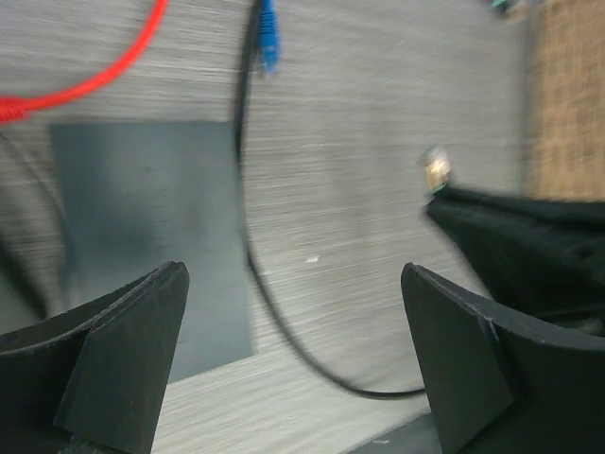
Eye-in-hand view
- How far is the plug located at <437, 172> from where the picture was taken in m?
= 0.205
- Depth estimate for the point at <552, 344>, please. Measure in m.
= 0.069
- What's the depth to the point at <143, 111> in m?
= 0.228
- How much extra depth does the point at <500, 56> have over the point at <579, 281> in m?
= 0.234
